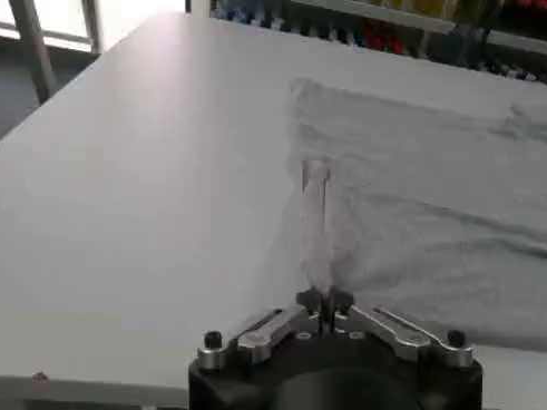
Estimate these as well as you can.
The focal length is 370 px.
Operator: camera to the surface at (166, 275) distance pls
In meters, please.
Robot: It's 0.232 m away.
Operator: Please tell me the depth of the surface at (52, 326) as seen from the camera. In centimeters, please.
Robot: 19.9 cm or so.
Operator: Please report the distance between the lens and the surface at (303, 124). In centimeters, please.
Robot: Its depth is about 39.9 cm.
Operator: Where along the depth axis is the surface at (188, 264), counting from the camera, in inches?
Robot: 9.5 in, roughly.
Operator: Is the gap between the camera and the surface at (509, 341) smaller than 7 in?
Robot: No.
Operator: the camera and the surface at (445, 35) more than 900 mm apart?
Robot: Yes.
